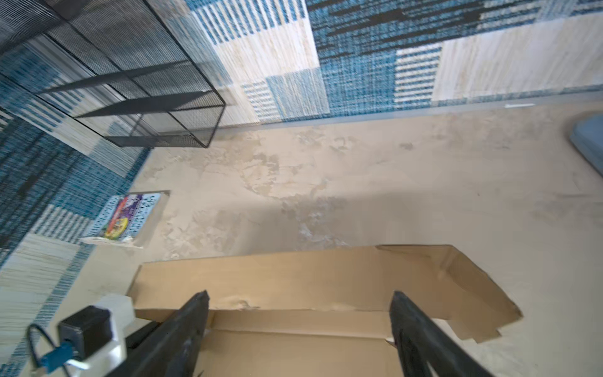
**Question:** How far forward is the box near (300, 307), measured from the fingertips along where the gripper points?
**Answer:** 0.051 meters.

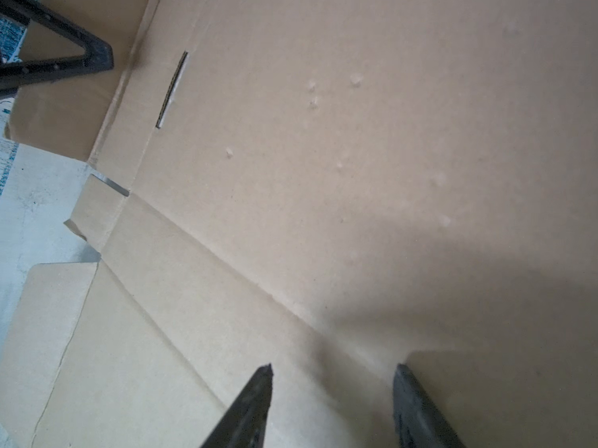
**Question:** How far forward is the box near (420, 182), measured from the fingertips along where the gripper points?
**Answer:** 0.036 meters.

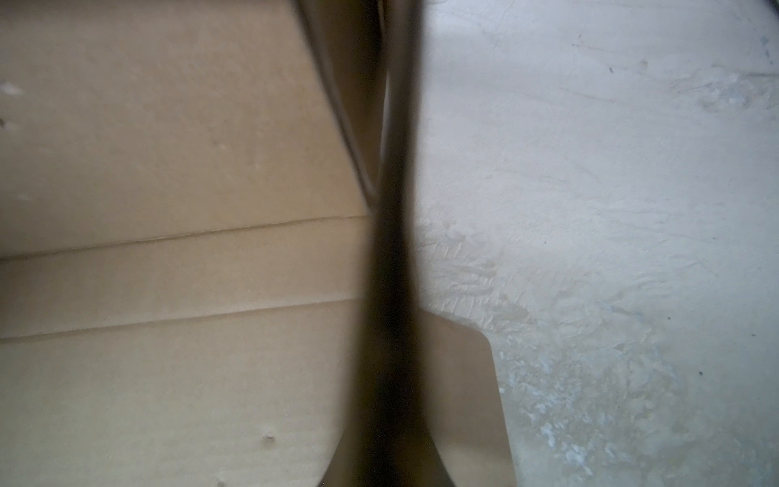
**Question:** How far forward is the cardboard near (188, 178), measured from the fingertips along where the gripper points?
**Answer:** 0.068 meters.

